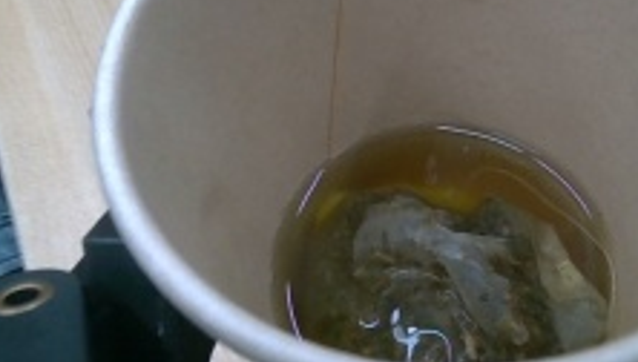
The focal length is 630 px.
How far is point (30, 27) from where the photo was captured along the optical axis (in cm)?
28.2

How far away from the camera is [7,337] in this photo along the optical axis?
6.5 centimetres

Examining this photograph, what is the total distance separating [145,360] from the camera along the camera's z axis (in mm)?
77

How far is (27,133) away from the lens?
0.24 metres

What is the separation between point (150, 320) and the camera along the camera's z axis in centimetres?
7.4

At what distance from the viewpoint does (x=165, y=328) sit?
2.93 inches

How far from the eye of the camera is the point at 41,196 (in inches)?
8.71

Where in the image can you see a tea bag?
(446, 274)
